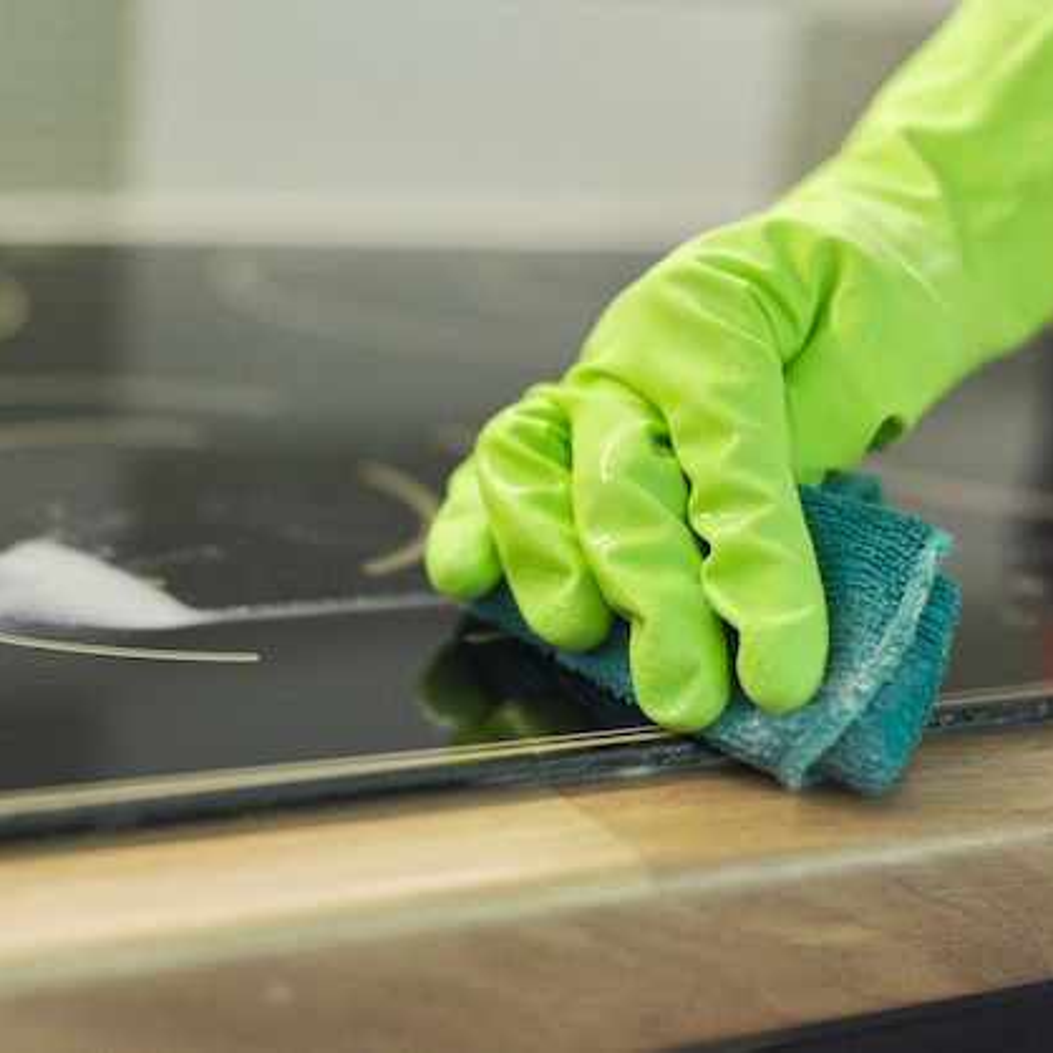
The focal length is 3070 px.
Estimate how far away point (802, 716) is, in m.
0.76
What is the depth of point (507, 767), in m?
0.74
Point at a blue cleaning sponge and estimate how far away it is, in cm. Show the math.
Location: (862, 651)
Edge pixels: (469, 610), (953, 620)
Size in the image = √((953 − 469)² + (620 − 610)²) = 484 px
Physical size ≈ 12.0 cm
Distance = focal length × physical size / size in the image = 3070 × 12.0 / 484 = 76.1 cm
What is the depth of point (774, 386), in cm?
80.3
